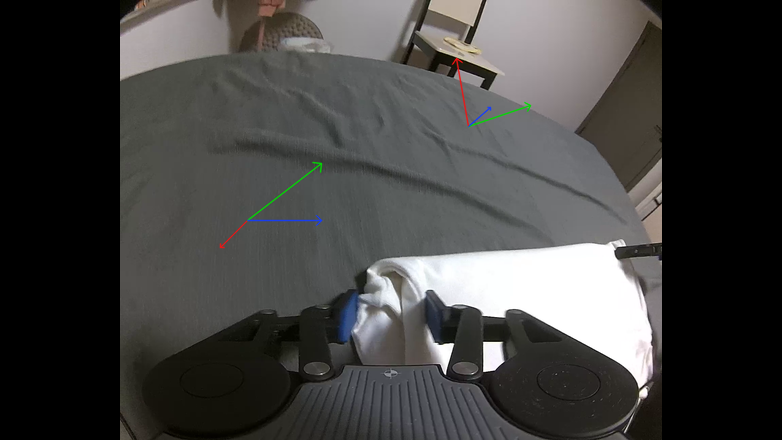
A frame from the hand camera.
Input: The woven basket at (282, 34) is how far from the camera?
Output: 0.992 m
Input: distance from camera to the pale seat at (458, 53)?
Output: 1.023 m
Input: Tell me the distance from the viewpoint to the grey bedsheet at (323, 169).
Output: 0.216 m
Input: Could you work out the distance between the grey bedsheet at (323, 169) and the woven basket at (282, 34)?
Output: 1.426 m
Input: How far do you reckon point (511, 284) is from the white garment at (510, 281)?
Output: 0.003 m
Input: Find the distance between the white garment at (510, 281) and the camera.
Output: 0.181 m
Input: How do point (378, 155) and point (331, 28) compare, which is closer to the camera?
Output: point (378, 155)
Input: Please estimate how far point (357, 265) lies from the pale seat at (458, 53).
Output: 1.335 m
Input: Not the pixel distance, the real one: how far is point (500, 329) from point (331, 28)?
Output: 1.696 m
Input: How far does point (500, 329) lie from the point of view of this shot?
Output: 0.087 m
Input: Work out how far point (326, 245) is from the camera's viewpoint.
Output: 0.178 m
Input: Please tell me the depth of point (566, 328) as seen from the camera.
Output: 0.176 m
